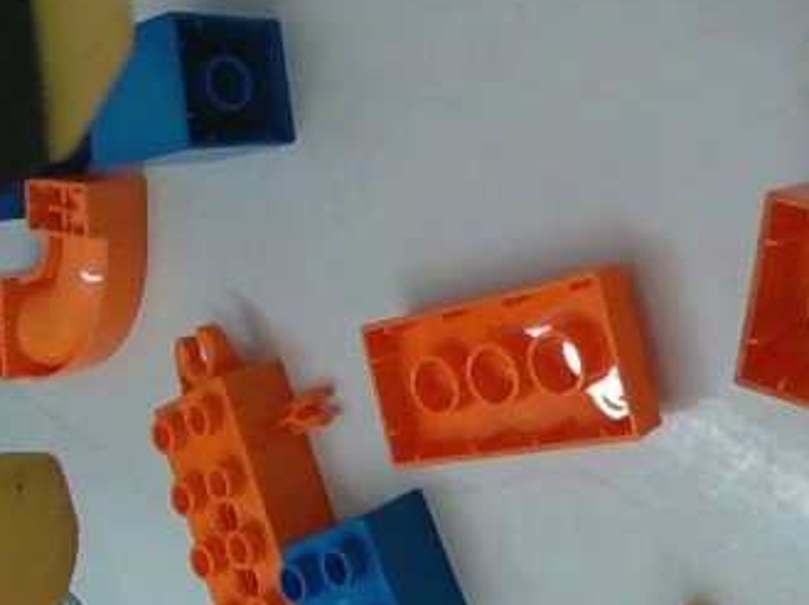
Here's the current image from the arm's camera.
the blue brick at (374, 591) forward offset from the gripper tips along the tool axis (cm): 7.4
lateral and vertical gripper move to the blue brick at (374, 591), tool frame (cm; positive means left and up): [3.7, -10.3]
